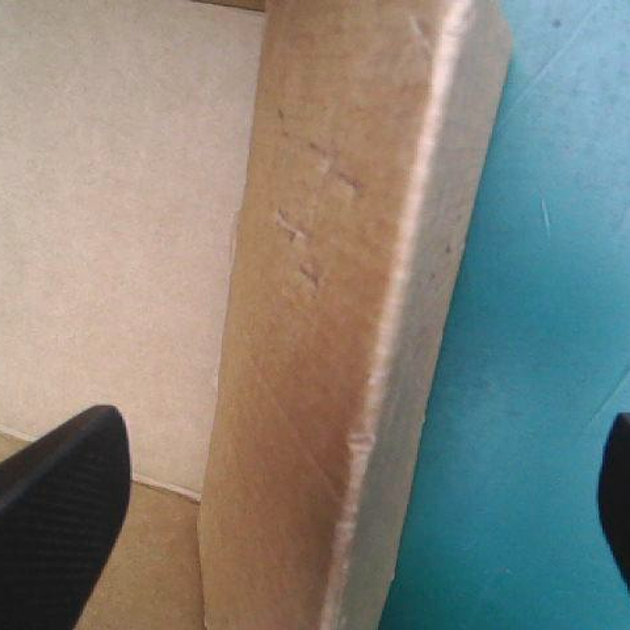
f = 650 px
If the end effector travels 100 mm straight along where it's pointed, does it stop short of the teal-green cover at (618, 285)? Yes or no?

No

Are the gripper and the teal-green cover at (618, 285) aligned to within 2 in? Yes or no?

No

